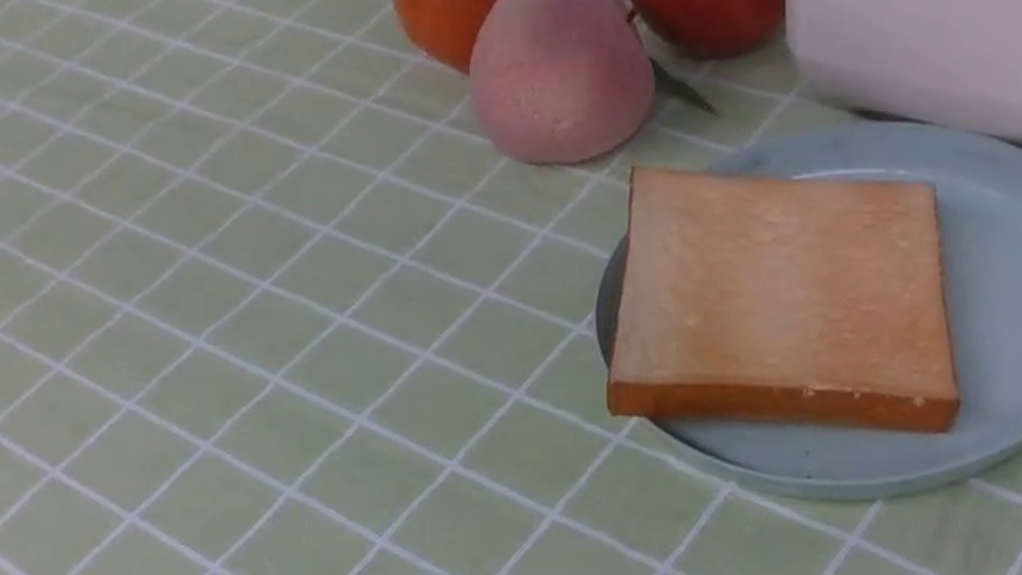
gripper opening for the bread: 11.3 centimetres.
